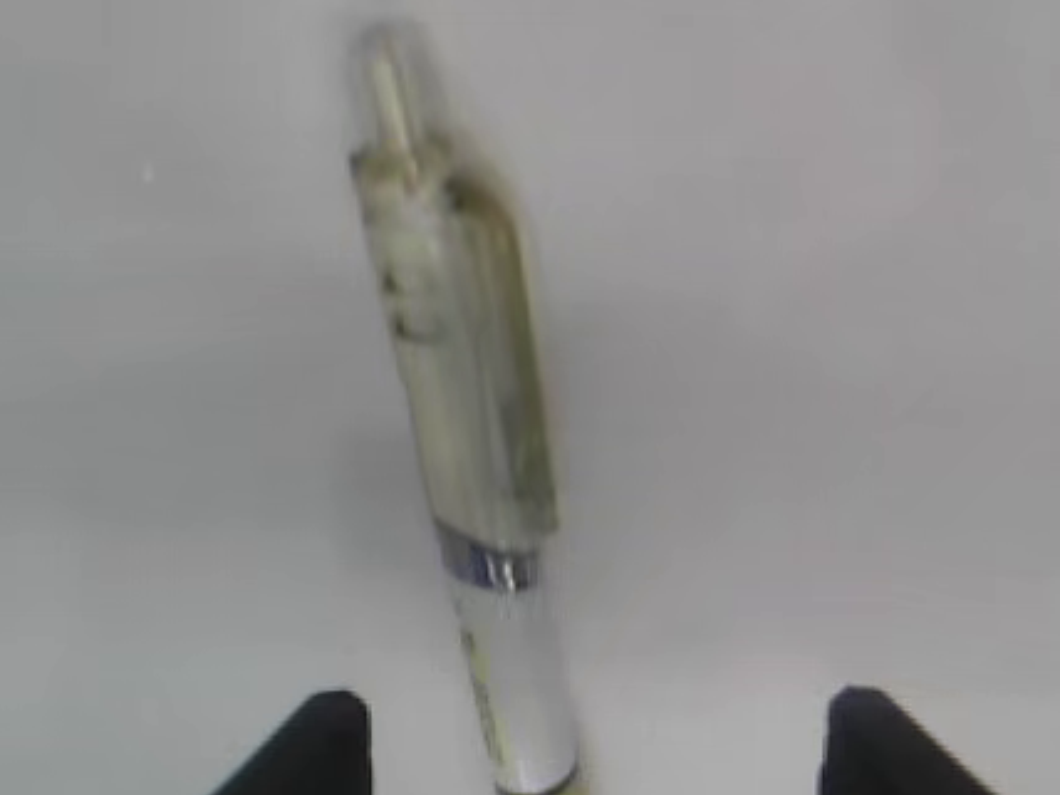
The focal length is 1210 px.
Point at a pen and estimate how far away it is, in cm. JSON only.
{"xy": [439, 229], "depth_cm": 12.8}
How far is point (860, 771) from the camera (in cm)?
10.4
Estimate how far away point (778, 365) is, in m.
0.14
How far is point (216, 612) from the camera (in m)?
0.16
